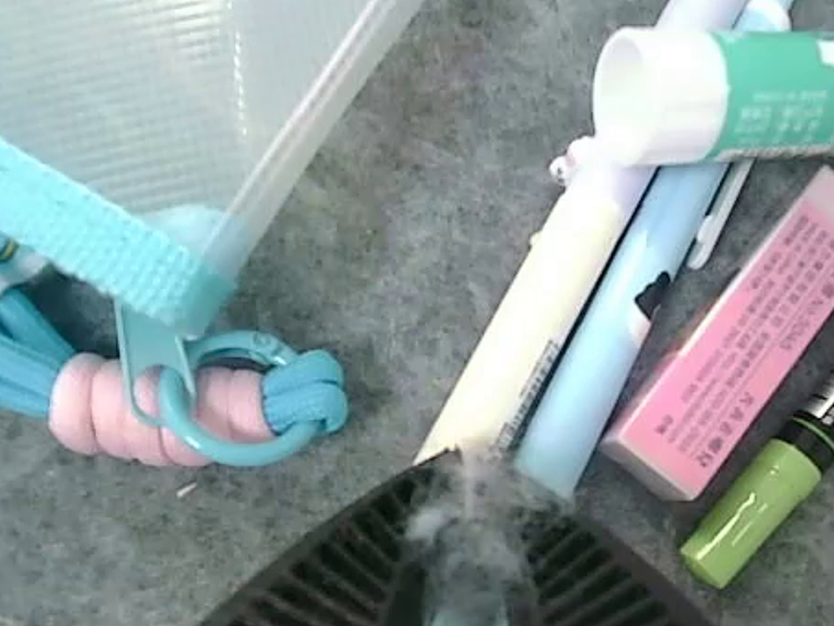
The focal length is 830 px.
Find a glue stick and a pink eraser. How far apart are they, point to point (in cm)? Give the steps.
Glue stick: pixel (809, 91), depth: about 12.7 cm
Pink eraser: pixel (748, 336), depth: about 13.5 cm
Gap across the image: about 3.8 cm
Depth gap = 13.5 - 12.7 = 0.8 cm
Straight-line distance = sqrt(gap across the image^2 + depth gap^2) = sqrt(3.8^2 + 0.8^2) = 3.9 cm
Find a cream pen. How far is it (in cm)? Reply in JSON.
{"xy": [551, 301], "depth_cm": 13.6}
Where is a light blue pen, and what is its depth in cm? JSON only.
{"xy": [615, 339], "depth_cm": 13.7}
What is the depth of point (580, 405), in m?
0.14
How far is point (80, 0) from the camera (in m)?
0.14
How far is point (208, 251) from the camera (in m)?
0.11
